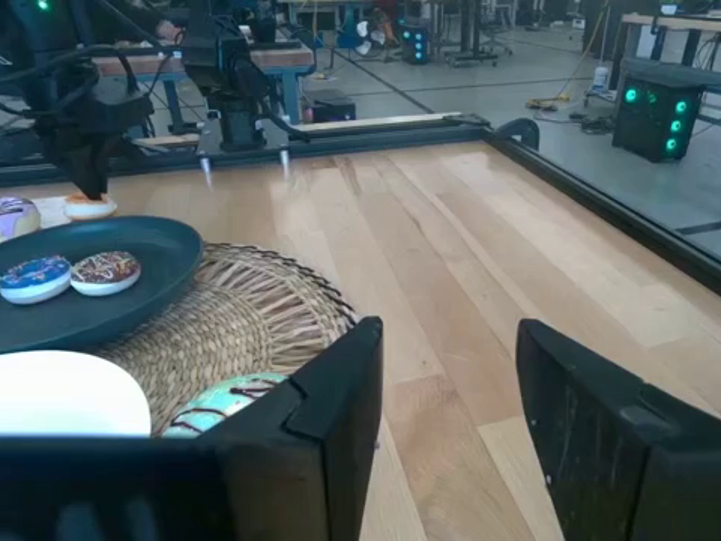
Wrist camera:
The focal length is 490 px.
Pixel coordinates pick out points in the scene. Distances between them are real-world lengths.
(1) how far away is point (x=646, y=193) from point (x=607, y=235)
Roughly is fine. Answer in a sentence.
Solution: The distance from point (x=607, y=235) to point (x=646, y=193) is 2.13 metres.
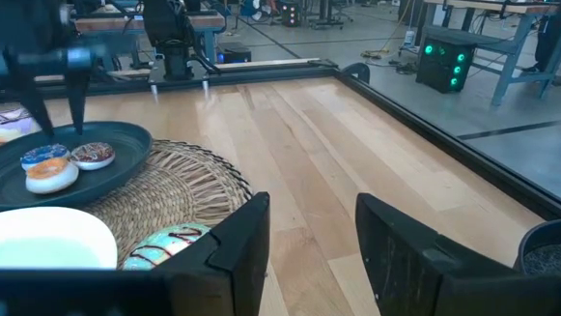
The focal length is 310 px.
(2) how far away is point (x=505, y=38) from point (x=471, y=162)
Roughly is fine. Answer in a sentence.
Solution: The distance from point (x=471, y=162) to point (x=505, y=38) is 2.79 metres.
